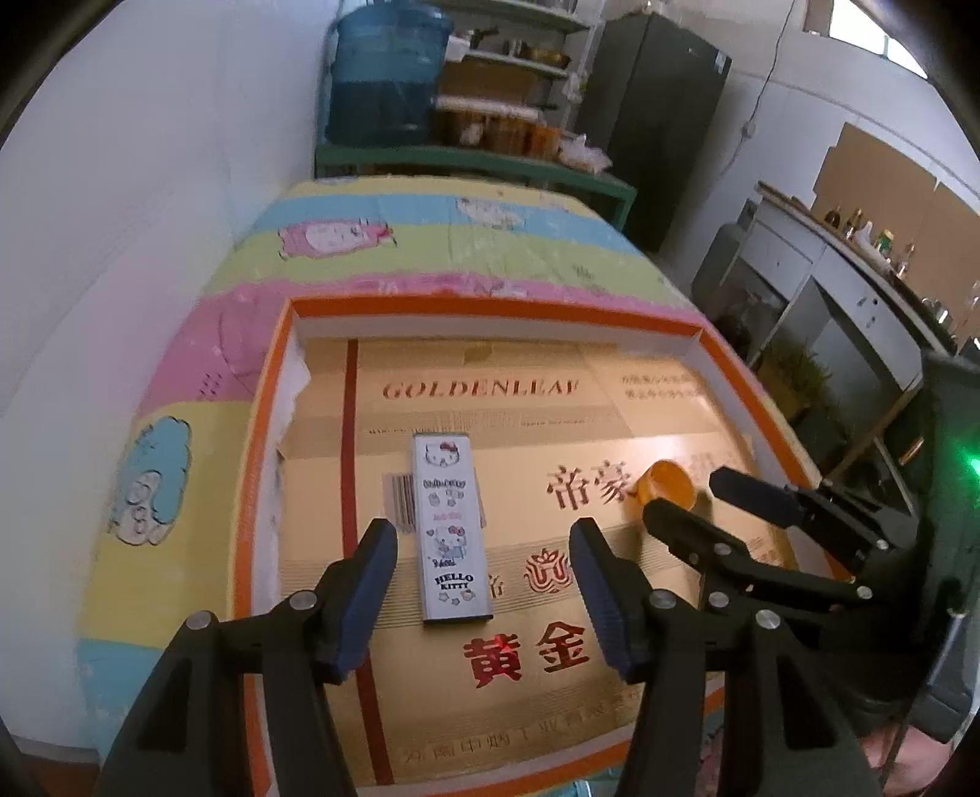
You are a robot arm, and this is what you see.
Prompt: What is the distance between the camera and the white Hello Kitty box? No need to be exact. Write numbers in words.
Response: Fourteen centimetres.

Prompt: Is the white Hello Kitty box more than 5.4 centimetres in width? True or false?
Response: False.

